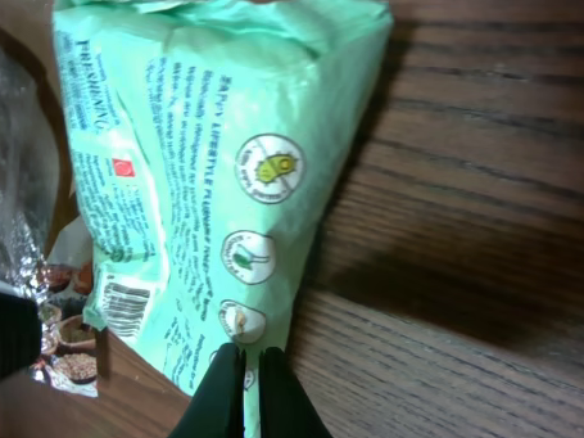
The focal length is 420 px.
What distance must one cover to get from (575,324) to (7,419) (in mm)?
378

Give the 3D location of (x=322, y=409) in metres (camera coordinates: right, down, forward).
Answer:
(0.009, 0.056, 0.125)

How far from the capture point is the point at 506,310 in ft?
0.291

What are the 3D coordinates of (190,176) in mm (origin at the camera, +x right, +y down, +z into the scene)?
(-20, -8, 79)

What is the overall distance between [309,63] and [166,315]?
0.080 meters

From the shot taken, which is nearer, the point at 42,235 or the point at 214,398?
the point at 214,398

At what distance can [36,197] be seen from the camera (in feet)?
0.459

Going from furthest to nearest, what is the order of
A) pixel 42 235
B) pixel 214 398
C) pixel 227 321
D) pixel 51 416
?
pixel 51 416, pixel 42 235, pixel 227 321, pixel 214 398

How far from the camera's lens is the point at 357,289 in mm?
106

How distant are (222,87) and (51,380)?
0.588 ft

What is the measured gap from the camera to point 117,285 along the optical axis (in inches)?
4.76

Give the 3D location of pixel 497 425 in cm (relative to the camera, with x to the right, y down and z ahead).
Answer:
(4.6, 4.7, 9.8)

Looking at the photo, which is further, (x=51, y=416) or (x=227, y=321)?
(x=51, y=416)

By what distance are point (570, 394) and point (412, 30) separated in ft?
0.259

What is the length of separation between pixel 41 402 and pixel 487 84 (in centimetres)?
29.7

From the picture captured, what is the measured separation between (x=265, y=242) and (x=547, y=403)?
0.069m

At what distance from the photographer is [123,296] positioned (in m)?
0.121

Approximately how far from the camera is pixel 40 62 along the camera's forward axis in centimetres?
12.1

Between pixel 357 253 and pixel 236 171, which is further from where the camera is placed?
pixel 357 253

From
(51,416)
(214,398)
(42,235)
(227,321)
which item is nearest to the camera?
(214,398)

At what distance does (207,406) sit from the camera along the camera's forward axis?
0.065m

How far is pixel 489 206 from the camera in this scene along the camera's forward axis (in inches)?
3.30

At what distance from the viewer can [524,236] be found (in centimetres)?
8.3
